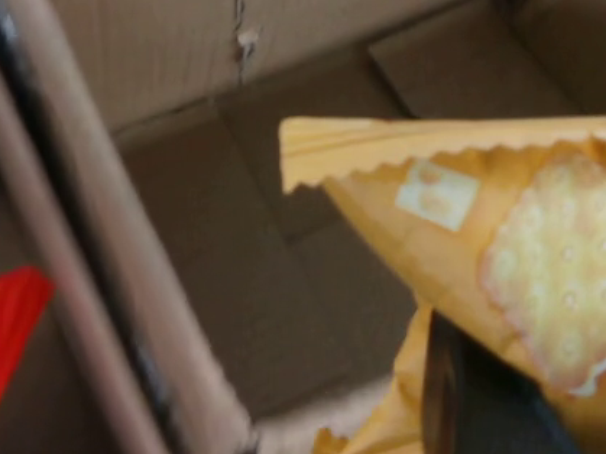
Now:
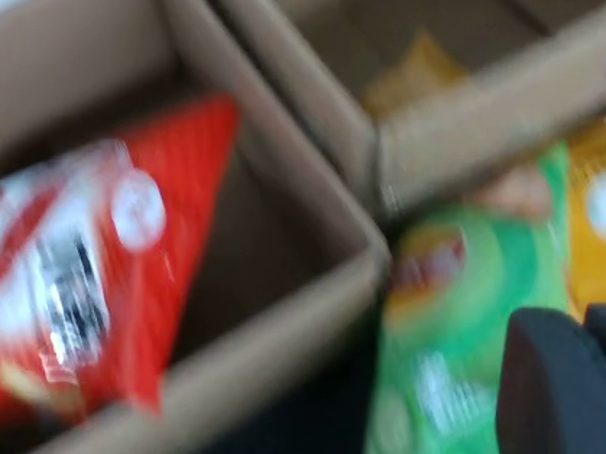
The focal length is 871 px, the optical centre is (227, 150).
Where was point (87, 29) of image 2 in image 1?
out of view
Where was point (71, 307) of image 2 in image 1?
out of view
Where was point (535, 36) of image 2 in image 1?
hidden
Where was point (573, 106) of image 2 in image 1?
hidden
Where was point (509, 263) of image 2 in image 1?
out of view
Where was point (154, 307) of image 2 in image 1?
out of view
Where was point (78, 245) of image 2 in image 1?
out of view
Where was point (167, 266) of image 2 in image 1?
out of view
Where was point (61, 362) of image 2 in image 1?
out of view
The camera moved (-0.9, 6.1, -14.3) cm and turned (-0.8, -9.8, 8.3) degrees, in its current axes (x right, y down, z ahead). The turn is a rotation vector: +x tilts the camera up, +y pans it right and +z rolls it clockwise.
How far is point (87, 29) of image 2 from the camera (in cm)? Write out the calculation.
Match in image 1: out of view, so can't triangulate
Depth by eye ≈ 46.6 cm
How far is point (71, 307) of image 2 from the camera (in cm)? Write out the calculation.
Match in image 1: out of view, so can't triangulate
Depth by eye ≈ 37.4 cm
